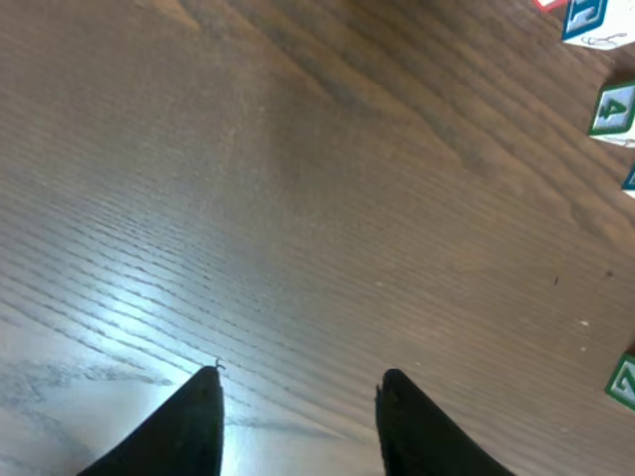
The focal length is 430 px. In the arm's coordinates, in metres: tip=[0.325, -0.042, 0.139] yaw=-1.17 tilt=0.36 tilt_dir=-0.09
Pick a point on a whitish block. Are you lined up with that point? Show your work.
Whitish block: at (607, 24)
Going straight down, the gripper lands at: (253, 261)
Offset right in the image ≈ 0.178 m
Offset up in the image ≈ 0.126 m
Image right, in the arm's axes = (cos(yaw), sin(yaw)) = (cos(-1.17), sin(-1.17)) = (0.390, -0.921)
Image up, in the arm's axes = (-sin(yaw), cos(yaw)) = (0.921, 0.390)
Move = offset right × image right + offset up × image up = 0.178 × (0.390, -0.921) + 0.126 × (0.921, 0.390) = (0.185, -0.115) m
Target = tip + move = (0.325, -0.042) + (0.185, -0.115) = (0.510, -0.157) m
Distance to move = √(0.185² + (-0.115)²) = 0.218 m
Lined up (within 0.02 m)? 0.218 ≥ 0.02, so no
